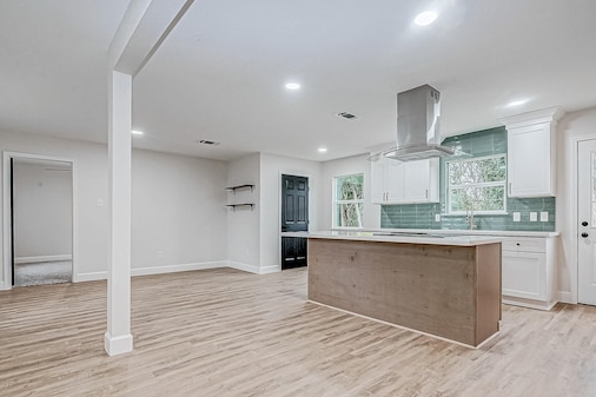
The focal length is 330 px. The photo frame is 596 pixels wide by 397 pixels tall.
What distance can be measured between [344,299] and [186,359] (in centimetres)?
198

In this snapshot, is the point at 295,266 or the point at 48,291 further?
the point at 295,266

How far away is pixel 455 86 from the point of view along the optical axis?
349 centimetres

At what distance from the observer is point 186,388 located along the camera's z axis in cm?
222

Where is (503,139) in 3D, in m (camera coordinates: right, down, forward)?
(3.08, -0.88, 4.90)

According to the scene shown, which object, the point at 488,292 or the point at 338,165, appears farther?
the point at 338,165

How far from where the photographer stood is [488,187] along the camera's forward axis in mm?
5076

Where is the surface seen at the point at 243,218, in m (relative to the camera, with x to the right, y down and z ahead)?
(-1.23, 0.46, 7.51)

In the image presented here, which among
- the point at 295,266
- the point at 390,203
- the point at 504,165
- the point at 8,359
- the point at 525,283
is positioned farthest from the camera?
the point at 295,266

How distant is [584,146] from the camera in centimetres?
418

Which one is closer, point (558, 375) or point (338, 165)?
point (558, 375)

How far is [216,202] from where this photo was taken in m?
7.86

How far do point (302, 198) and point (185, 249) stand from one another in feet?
9.30

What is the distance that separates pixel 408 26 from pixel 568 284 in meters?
4.08

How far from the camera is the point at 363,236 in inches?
154

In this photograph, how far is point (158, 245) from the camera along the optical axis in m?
7.00

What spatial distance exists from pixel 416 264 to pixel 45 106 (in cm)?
490

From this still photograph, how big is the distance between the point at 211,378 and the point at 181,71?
2682 mm

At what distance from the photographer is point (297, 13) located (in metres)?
2.27

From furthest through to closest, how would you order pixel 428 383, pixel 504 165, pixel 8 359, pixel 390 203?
pixel 390 203 > pixel 504 165 > pixel 8 359 > pixel 428 383

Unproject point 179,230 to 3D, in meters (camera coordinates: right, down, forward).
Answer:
(-2.57, 0.70, 7.28)

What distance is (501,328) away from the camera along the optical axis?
335cm

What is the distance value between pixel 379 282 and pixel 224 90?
8.86ft
